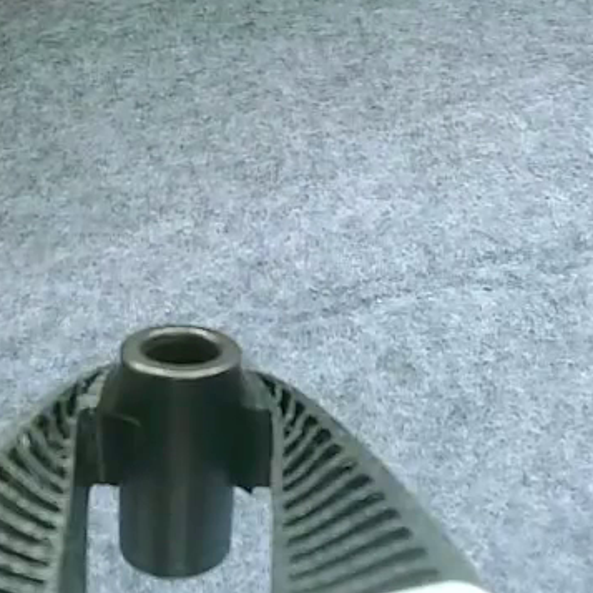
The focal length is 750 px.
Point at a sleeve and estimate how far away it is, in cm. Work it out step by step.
Pixel: (176, 472)
Endpoints: (182, 326), (182, 577)
Apparent span = 577 - 326 = 251 px
True span ≈ 3.9 cm
Distance = focal length * true span / apparent span = 750 * 3.9 / 251 = 11.7 cm
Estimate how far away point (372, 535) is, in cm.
8.8
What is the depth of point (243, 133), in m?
0.274
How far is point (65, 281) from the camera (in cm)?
24.1
